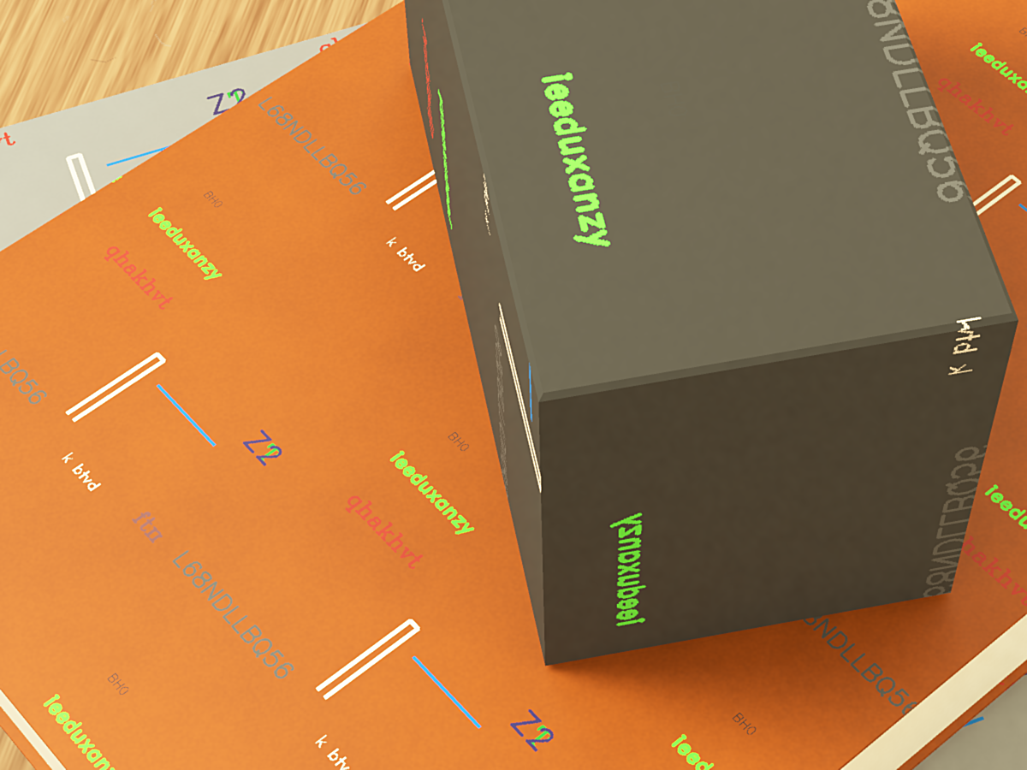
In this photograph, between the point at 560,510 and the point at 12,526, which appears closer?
the point at 560,510

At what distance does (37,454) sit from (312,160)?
0.08 m

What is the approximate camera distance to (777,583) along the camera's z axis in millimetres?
374

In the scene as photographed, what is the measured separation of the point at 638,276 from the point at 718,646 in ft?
0.25

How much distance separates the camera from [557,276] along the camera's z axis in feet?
1.09

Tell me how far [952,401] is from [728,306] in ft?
0.12

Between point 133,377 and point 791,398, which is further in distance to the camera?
point 133,377

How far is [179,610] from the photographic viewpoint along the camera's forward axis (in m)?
0.39

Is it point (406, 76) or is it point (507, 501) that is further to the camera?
point (406, 76)

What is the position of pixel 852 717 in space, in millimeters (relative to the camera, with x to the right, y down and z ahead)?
(52, 51, 376)

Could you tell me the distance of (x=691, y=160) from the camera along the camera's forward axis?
343mm

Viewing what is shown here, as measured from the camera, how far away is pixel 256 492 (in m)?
0.40

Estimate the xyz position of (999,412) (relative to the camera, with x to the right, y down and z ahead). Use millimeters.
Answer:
(81, 5, 407)

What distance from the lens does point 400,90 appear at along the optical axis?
45.1 centimetres

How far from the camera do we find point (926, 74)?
45.1 cm

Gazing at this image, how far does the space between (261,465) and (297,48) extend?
0.12m

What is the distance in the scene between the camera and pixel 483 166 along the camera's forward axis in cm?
34.4
